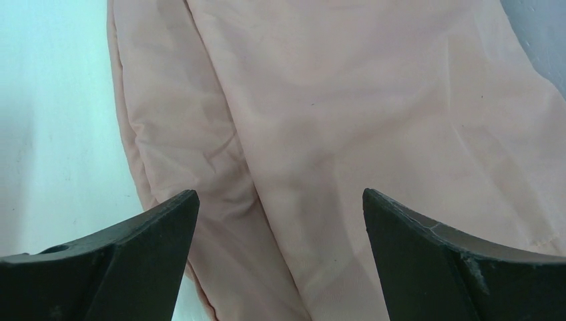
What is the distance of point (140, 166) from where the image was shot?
180 millimetres

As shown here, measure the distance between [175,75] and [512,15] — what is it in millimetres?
309

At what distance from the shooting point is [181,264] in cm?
12.5

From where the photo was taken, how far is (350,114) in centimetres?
19.3

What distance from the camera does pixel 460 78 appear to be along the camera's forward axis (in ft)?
0.754

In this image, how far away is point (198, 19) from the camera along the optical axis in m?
0.213

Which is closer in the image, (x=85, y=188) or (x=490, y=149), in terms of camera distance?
(x=85, y=188)

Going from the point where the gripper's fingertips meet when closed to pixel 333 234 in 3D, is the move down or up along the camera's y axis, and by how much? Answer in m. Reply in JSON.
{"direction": "down", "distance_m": 0.026}

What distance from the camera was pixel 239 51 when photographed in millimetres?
201

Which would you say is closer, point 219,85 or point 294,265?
point 294,265

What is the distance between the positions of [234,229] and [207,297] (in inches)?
1.47

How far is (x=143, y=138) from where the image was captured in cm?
18.0

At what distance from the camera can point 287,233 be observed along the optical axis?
16.7cm

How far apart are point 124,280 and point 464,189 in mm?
206

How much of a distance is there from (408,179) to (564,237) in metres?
0.111

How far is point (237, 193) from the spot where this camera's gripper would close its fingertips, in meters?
0.035

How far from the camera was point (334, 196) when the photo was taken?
0.577 ft

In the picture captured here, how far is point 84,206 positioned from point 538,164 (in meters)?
0.314

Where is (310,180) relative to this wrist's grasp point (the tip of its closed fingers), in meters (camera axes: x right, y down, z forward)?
(0.019, -0.005, 0.025)

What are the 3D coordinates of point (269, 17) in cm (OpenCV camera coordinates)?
(-0.9, -10.9, 21.6)

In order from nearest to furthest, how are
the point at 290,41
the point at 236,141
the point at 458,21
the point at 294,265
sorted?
the point at 294,265, the point at 236,141, the point at 290,41, the point at 458,21

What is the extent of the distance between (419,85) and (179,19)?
0.187 meters

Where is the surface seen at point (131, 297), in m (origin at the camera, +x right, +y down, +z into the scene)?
(-0.044, 0.040, 0.084)

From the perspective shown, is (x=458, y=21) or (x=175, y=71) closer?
(x=175, y=71)

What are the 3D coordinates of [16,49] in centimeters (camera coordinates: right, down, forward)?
(-19.1, -8.0, 20.6)

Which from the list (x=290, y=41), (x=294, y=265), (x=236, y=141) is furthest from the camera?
(x=290, y=41)

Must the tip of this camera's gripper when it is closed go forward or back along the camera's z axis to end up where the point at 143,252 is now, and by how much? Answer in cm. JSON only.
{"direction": "back", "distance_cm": 5.9}
